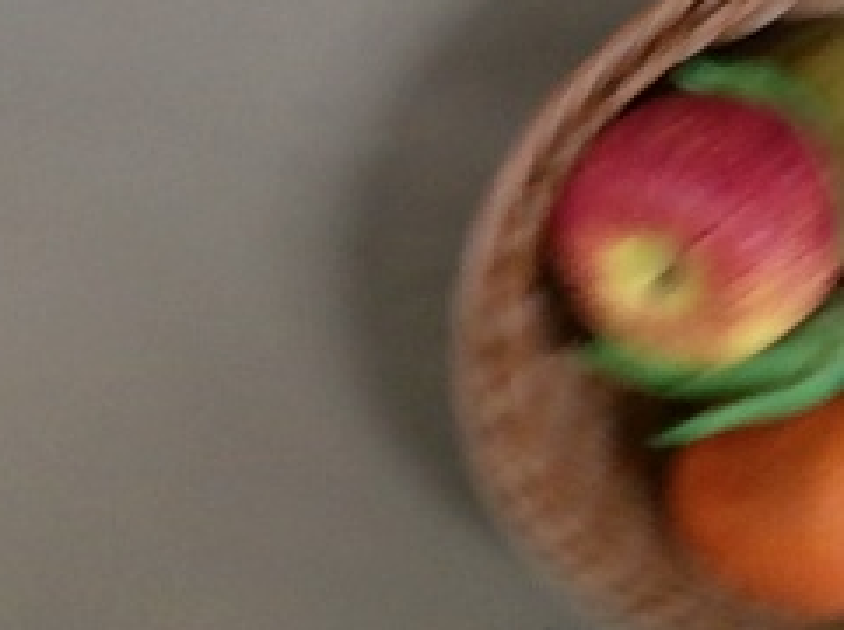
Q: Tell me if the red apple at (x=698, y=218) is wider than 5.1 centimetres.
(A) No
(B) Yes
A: (B) Yes
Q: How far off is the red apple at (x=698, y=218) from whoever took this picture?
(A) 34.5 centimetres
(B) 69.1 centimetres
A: (A) 34.5 centimetres
